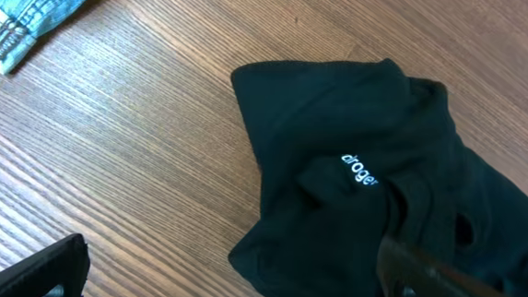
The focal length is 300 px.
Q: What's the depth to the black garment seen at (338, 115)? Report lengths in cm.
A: 22 cm from the camera.
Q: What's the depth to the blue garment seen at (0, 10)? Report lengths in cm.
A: 19 cm from the camera.
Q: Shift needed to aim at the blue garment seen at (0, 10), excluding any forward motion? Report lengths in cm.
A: Move 15 cm to the left and 7 cm up.
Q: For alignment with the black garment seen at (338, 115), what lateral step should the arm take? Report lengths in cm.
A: Roughly 8 cm to the right for the black garment seen at (338, 115).
